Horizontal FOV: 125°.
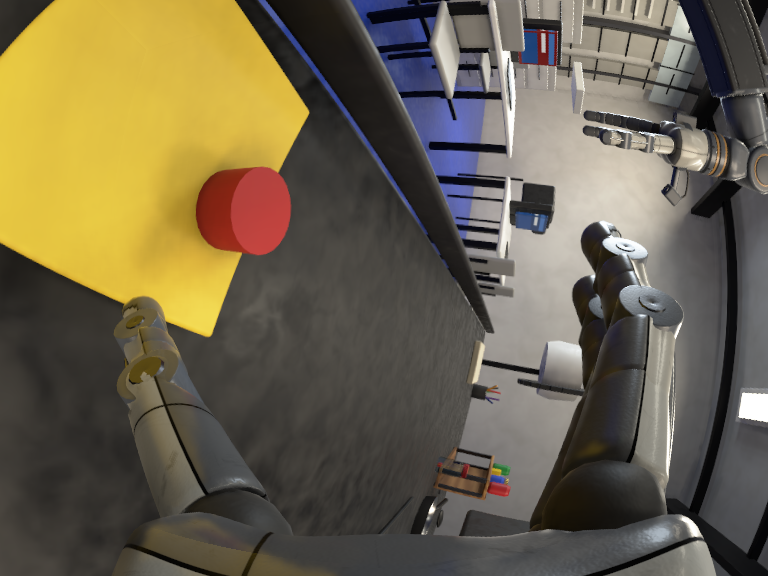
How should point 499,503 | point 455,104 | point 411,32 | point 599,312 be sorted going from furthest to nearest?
point 499,503
point 455,104
point 411,32
point 599,312

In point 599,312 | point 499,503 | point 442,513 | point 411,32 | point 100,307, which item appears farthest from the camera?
point 499,503

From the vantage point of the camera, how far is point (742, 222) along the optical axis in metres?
3.17

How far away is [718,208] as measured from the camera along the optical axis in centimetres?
364.0

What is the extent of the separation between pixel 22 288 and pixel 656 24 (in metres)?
6.57

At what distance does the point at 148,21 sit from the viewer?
0.11 meters

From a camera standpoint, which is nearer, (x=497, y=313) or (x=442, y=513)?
(x=442, y=513)

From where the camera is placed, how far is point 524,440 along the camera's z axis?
443.4 cm

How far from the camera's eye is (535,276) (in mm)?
4915

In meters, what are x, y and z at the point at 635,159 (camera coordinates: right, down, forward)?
(4.294, -2.194, 4.655)

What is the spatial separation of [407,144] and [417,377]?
527 millimetres

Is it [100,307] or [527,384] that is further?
[527,384]

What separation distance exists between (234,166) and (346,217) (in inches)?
7.27

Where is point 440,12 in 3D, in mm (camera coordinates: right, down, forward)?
(300, -1461, 1449)

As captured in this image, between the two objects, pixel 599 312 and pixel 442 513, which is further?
pixel 442 513

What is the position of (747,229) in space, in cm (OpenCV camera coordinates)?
(519.3, -83.6, 303.9)

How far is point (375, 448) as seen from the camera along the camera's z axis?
568mm

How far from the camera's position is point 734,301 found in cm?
315.6

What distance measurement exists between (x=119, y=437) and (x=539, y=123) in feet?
22.08

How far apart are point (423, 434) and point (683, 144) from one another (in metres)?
0.90

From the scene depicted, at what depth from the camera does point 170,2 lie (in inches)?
4.42

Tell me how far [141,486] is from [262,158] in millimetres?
230

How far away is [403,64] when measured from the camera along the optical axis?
225.8cm
